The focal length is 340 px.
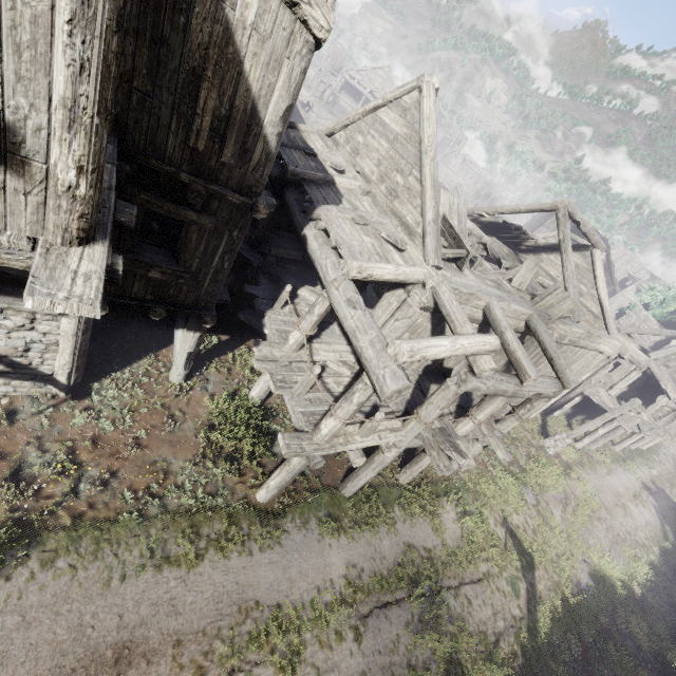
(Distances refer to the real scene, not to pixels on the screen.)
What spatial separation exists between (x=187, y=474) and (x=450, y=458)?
8727mm

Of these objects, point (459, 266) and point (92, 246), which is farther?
point (459, 266)

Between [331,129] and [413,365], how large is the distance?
9.35 m

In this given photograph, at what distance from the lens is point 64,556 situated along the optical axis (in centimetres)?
571

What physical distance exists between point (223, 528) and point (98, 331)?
589cm

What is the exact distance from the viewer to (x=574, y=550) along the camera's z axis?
1318cm

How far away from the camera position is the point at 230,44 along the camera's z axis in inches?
166

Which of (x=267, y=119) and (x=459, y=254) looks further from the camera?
(x=459, y=254)

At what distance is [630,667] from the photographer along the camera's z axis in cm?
1096

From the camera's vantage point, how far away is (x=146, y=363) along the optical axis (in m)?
8.78

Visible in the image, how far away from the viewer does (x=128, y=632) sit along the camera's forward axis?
5.47m

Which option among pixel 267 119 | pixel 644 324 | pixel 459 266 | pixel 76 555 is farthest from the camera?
pixel 644 324

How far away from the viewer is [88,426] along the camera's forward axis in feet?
23.8

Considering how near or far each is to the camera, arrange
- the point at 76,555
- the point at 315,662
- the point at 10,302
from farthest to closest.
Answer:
the point at 315,662
the point at 76,555
the point at 10,302

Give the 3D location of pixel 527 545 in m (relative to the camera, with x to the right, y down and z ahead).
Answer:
(6.70, 7.33, 11.94)

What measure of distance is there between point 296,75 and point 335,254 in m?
3.64

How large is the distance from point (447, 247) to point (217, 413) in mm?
8267

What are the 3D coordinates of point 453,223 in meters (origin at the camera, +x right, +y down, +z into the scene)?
(3.49, -3.46, 10.21)

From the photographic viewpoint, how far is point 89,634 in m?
5.25

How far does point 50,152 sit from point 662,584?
24.8 metres

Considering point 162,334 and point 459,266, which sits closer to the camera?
point 162,334

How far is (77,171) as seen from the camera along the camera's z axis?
263 centimetres

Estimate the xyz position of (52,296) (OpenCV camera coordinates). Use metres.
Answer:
(-2.25, -0.33, 2.66)
